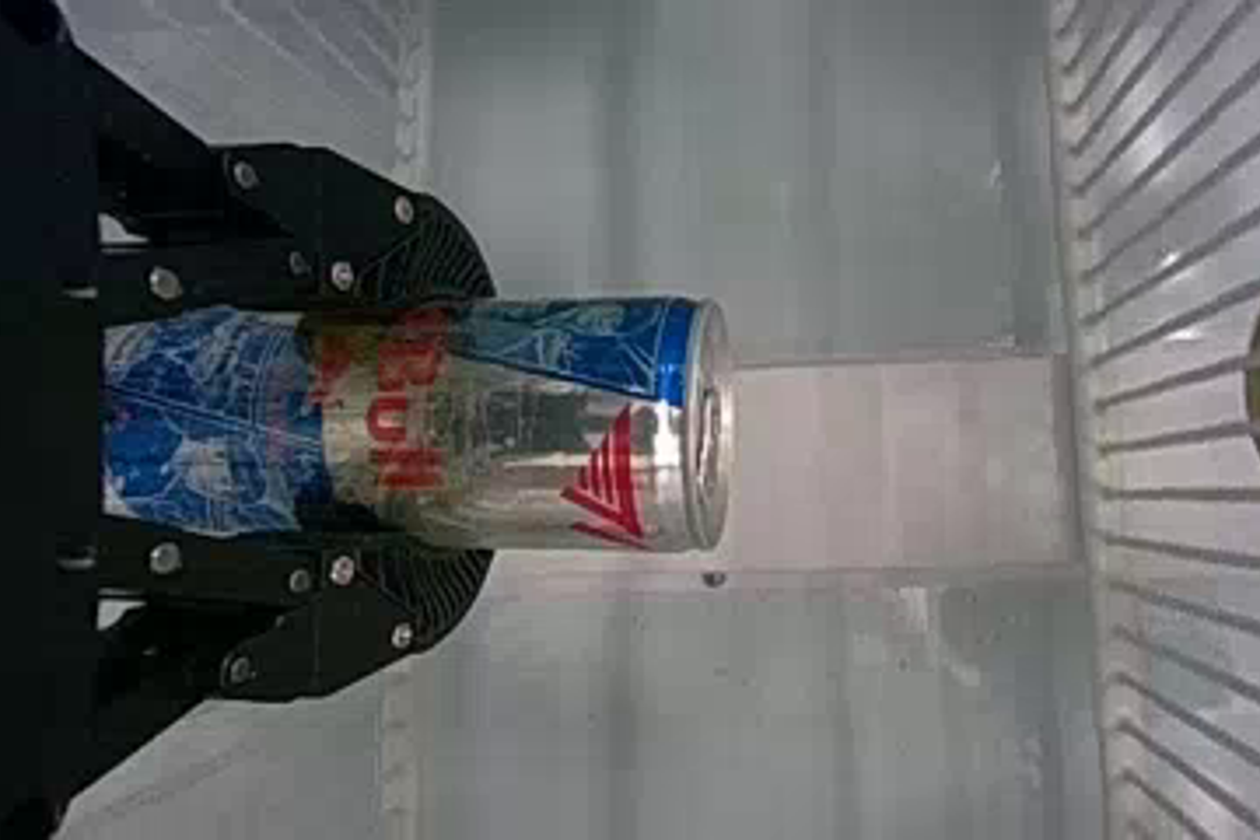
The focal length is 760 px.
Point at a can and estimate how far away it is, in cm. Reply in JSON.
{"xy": [589, 421], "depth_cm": 13.6}
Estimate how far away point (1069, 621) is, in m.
0.301
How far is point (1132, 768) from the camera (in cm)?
27.0
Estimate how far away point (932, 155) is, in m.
0.324
